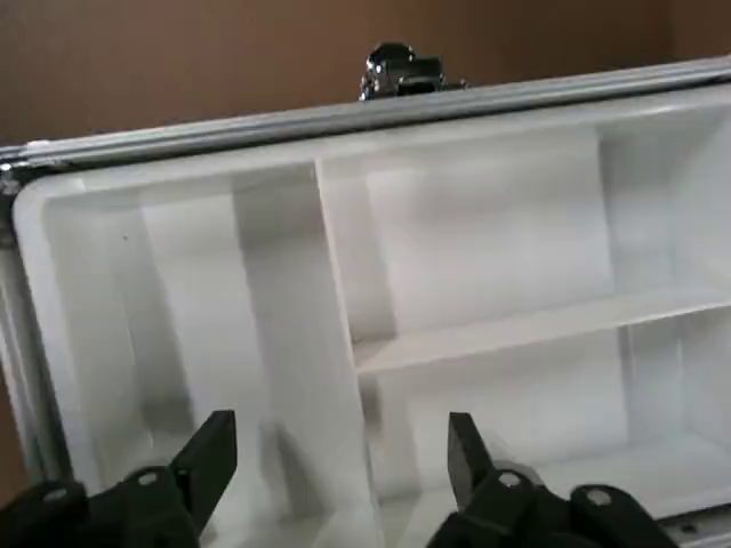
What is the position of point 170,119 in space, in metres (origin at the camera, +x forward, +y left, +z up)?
(0.231, 0.103, 0.084)

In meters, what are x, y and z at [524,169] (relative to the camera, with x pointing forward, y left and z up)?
(0.169, -0.060, 0.042)

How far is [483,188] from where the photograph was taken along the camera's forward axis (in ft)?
0.55

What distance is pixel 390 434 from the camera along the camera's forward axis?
0.569 feet

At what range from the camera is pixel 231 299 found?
0.17 metres

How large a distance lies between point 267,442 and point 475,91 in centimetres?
14.3

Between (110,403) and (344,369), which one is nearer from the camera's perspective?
(110,403)

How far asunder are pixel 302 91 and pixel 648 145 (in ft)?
0.54

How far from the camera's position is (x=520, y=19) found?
246 mm

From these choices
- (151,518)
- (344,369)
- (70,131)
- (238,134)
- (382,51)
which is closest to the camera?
(151,518)

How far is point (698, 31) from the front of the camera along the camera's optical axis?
0.26m

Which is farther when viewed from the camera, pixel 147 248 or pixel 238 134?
pixel 147 248

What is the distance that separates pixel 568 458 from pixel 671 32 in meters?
0.25

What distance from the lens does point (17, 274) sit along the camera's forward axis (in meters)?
0.12

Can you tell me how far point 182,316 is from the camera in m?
0.16

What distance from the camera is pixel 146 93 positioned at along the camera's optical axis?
0.750 ft

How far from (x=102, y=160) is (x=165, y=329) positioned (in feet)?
0.22

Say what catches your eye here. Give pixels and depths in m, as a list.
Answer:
- partition (456, 285): 0.171 m
